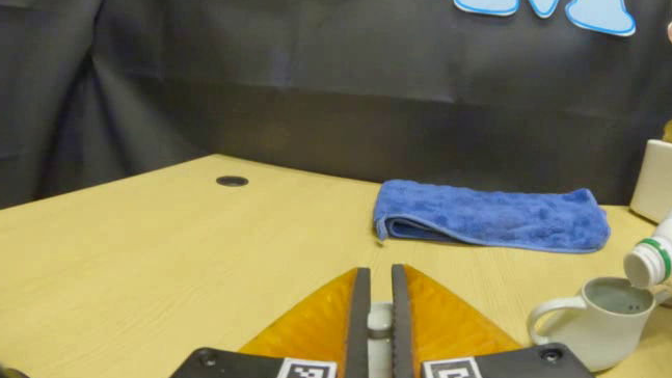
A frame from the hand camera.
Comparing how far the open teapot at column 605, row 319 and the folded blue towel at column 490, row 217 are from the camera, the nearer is the open teapot.
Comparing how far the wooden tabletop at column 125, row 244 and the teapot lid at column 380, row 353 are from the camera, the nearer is the teapot lid.
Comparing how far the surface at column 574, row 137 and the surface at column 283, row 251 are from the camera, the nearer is the surface at column 283, row 251.
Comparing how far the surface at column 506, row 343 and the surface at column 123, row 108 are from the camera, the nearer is the surface at column 506, row 343.
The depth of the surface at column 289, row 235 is forty-one centimetres.
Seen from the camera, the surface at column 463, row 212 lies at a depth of forty-four centimetres.
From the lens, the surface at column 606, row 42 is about forty-two centimetres away.
